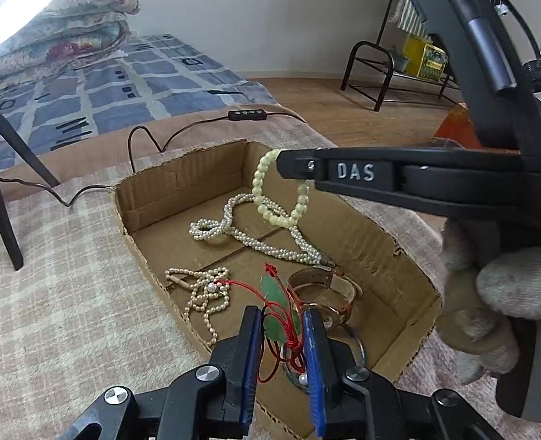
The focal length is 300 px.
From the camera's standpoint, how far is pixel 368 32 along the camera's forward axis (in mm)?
1823

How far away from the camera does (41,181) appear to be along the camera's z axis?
1.053ft

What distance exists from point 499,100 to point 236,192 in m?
0.30

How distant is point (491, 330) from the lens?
0.277ft

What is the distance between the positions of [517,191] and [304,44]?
1988 mm

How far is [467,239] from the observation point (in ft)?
0.31

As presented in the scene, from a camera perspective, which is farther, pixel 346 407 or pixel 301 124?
pixel 301 124

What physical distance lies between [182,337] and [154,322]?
0.03 m

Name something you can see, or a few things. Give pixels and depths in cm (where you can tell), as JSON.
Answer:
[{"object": "long pearl necklace", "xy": [250, 235]}, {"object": "thinner bead strand", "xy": [202, 293]}, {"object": "brown strap bracelet", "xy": [322, 284]}, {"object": "open cardboard box", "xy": [391, 245], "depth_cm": 25.0}, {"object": "plaid-covered bed", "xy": [13, 322]}, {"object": "green jade pendant", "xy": [276, 317]}]

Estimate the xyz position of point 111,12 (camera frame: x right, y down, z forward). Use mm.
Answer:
(-503, -666, 674)

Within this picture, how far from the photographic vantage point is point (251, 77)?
169.3 centimetres

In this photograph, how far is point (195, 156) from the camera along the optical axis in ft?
0.97

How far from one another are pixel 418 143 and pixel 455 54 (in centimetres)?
159.4

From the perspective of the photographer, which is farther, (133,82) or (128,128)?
(133,82)

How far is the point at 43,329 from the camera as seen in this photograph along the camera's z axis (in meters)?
0.19

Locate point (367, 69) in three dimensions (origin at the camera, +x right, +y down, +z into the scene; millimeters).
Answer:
(728, -1168, 2014)

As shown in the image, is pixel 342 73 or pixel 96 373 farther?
pixel 342 73

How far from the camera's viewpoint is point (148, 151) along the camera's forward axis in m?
0.39
